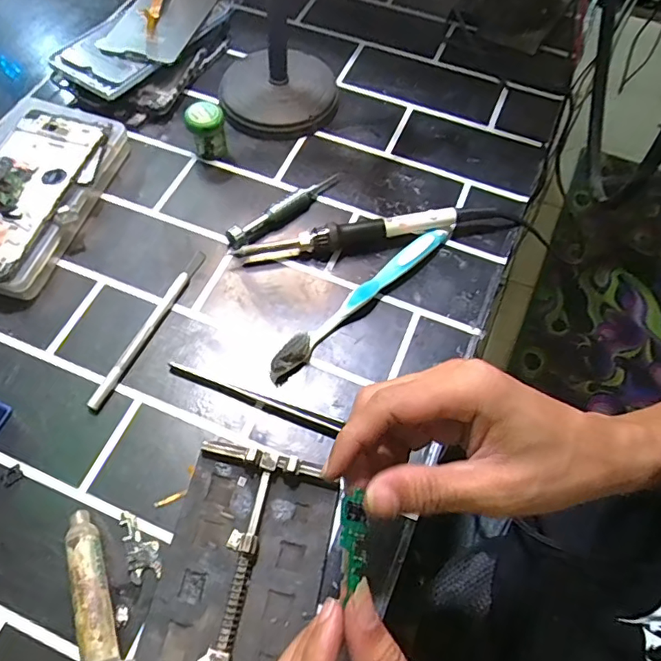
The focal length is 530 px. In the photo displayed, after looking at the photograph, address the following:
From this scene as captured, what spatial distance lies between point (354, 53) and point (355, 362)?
0.341 meters

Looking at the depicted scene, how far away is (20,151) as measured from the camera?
41.3cm

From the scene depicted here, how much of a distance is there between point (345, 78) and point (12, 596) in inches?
19.32

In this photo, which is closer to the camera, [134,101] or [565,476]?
[565,476]

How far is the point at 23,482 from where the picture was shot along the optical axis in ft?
1.051

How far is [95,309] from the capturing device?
1.259 ft

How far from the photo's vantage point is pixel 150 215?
1.407ft

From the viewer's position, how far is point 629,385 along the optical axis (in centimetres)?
127.8

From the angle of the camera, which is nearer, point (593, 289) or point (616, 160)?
point (593, 289)

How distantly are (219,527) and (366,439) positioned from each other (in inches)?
5.00

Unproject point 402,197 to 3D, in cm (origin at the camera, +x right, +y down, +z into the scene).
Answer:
(6.0, -11.1, 45.0)

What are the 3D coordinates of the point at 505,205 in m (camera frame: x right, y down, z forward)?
(0.148, -0.106, 0.459)

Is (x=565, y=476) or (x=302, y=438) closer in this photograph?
(x=565, y=476)

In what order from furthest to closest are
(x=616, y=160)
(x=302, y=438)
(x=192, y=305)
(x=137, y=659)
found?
(x=616, y=160) → (x=192, y=305) → (x=302, y=438) → (x=137, y=659)

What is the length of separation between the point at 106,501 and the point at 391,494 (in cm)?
19.0

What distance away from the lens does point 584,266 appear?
1421 millimetres

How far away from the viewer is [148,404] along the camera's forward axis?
0.350 metres

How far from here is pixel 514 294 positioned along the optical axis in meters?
1.349

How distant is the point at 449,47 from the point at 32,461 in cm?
52.2

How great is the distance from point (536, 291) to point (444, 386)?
1220mm

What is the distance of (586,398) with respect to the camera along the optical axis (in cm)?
124.4

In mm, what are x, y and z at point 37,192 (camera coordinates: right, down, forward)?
(-220, -103, 395)

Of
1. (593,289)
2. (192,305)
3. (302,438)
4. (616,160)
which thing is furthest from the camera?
(616,160)
